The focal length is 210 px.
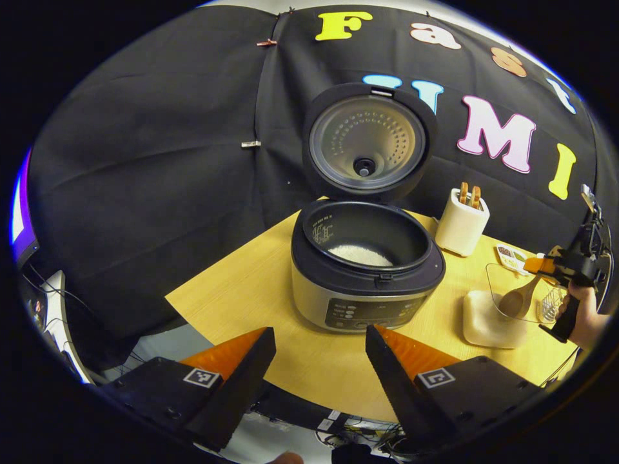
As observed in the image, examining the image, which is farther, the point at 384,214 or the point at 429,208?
the point at 429,208

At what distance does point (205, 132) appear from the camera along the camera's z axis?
2.229ft

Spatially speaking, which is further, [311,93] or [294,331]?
[311,93]

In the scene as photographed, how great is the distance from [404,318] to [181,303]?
0.414 meters

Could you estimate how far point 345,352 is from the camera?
271mm

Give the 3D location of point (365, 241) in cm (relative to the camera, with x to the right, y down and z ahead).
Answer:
(11.9, 2.3, 43.0)

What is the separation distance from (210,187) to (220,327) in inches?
28.00

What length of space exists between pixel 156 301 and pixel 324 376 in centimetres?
87.4

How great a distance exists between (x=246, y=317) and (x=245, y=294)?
61 mm

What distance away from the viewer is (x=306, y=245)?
0.285 m

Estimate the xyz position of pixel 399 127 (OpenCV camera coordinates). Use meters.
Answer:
(0.151, -0.206, 0.289)

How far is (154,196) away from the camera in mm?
598

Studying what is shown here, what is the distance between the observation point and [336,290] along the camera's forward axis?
0.223 meters

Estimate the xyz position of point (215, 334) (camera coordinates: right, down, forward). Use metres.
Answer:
(-0.167, 0.199, 0.291)

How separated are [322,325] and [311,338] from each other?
49 millimetres

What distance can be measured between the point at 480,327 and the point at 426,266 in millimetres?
201

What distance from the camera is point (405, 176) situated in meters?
0.362

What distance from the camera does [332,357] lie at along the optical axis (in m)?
0.263

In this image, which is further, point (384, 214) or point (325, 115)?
point (384, 214)

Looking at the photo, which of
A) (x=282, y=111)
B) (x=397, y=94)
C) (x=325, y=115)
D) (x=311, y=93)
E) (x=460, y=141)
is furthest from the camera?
(x=282, y=111)

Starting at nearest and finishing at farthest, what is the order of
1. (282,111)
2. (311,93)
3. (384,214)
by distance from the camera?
(384,214), (311,93), (282,111)

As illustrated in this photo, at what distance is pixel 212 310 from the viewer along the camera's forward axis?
1.109 feet

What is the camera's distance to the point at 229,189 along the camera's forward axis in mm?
912
